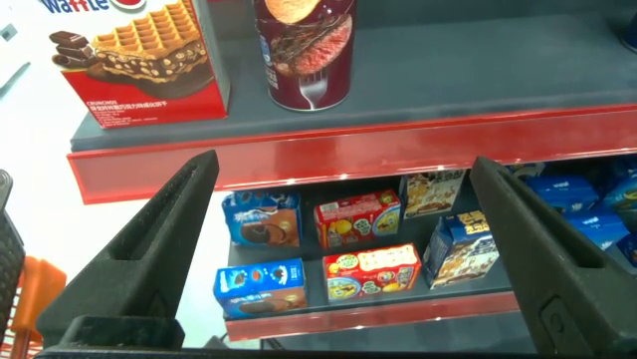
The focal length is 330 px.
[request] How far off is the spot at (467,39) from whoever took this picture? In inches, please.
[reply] Roughly 11.6 inches.
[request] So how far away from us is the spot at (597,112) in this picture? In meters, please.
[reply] Roughly 0.235 meters.
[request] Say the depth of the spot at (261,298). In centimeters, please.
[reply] Roughly 46.8 centimeters.
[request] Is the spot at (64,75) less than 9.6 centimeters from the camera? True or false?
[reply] False.
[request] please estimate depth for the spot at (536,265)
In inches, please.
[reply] Roughly 3.5 inches.
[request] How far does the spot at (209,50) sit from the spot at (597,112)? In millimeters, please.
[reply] Roughly 275 millimeters.
